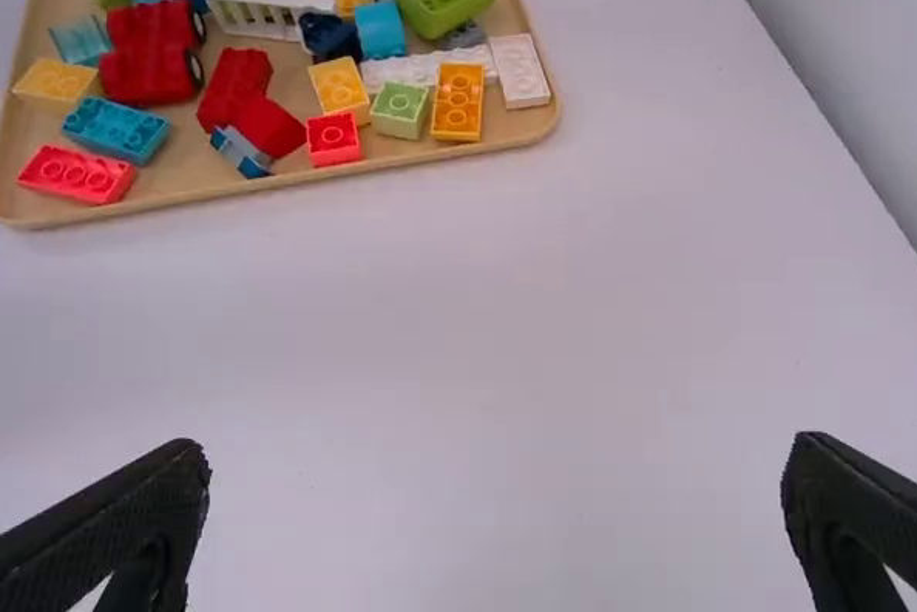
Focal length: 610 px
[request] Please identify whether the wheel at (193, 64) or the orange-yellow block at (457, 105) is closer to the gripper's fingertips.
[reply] orange-yellow block
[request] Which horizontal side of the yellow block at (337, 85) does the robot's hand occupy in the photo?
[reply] right
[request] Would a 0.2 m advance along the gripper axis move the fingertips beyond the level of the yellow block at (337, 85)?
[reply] no
